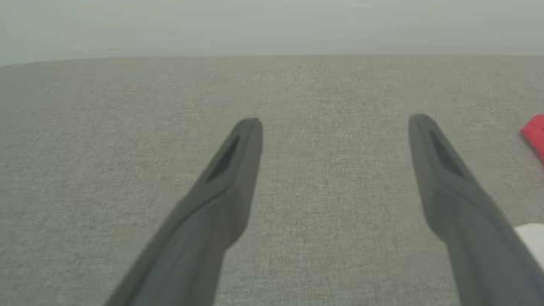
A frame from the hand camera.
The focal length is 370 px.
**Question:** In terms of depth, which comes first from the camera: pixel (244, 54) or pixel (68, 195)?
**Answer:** Pixel (68, 195).

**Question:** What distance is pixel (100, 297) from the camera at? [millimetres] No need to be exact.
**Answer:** About 219 millimeters.

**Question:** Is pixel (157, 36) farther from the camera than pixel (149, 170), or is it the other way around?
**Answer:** Pixel (157, 36).

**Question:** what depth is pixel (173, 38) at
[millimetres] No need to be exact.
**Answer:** About 584 millimeters.

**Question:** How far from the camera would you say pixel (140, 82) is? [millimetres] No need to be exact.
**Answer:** About 385 millimeters.

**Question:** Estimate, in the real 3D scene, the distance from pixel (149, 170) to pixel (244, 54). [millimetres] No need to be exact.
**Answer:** About 349 millimeters.

